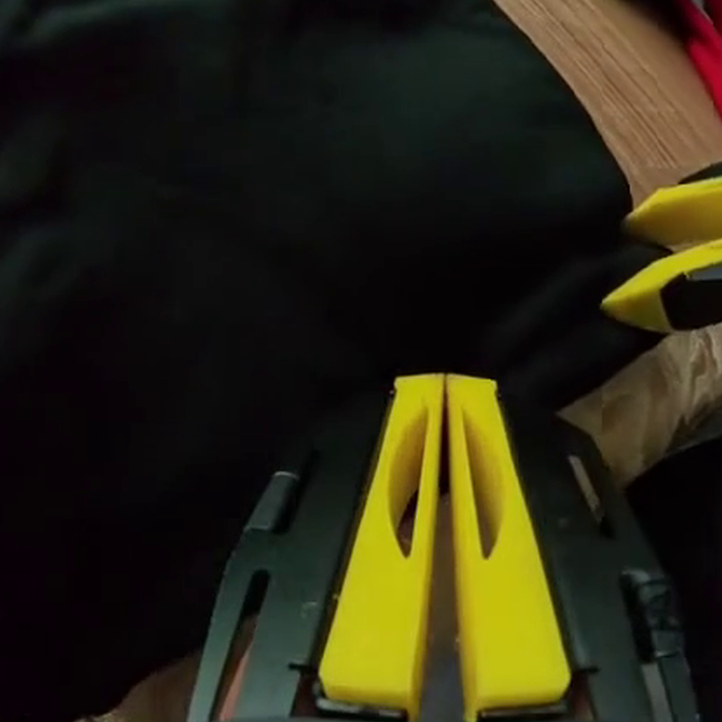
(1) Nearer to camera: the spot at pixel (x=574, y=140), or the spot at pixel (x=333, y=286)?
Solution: the spot at pixel (x=333, y=286)
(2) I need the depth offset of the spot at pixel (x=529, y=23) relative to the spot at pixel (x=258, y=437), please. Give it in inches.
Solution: 9.6 inches
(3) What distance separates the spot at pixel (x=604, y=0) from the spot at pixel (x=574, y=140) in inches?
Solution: 21.5 inches
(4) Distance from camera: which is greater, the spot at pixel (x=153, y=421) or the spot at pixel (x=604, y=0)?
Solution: the spot at pixel (x=604, y=0)
